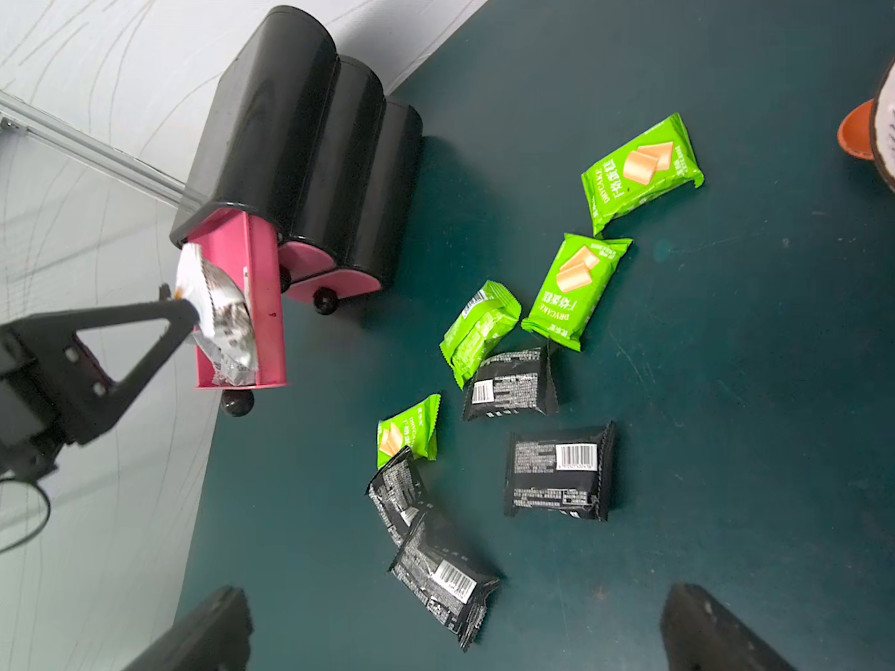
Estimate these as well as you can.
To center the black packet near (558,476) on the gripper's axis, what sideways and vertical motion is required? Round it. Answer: Right 7 centimeters and down 9 centimeters
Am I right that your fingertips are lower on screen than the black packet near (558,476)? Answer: Yes
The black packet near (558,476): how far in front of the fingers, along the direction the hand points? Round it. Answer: 16 centimeters
